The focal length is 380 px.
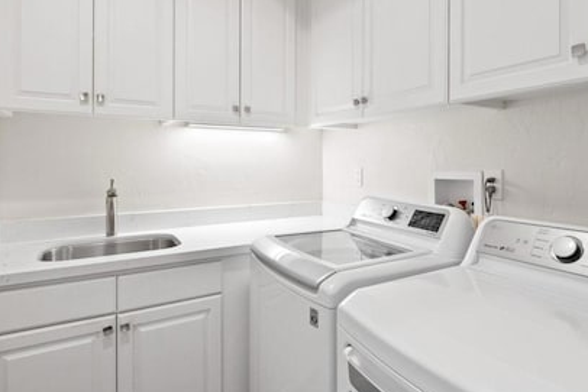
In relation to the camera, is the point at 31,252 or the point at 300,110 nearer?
the point at 31,252

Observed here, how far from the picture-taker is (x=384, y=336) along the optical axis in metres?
0.78

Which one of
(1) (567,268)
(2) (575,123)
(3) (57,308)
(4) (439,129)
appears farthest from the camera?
(4) (439,129)

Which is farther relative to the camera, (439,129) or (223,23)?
(223,23)

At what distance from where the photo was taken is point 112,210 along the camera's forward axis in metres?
1.99

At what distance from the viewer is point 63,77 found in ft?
5.66

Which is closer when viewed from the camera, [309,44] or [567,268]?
[567,268]

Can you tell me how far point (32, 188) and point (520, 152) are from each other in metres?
2.16

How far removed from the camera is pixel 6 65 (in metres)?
1.62

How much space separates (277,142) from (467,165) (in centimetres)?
125

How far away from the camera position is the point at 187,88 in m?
1.97

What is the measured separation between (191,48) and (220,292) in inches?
47.6

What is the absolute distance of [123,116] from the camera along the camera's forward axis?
185 centimetres

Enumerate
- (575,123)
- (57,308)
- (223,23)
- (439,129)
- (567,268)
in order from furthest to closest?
(223,23)
(439,129)
(57,308)
(575,123)
(567,268)

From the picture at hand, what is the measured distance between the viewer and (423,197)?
1.81 meters

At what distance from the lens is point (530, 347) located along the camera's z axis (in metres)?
0.68

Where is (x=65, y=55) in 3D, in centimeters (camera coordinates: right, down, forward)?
(-98, -61, 172)

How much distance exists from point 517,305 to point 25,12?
2.07m

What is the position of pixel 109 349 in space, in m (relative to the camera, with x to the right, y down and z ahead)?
(-0.68, 0.57, 1.54)

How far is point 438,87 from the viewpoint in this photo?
4.48ft

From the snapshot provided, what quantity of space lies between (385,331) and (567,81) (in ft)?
2.74

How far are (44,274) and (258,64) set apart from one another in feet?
4.57

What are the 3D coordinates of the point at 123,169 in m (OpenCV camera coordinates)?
(-0.89, -0.14, 2.11)
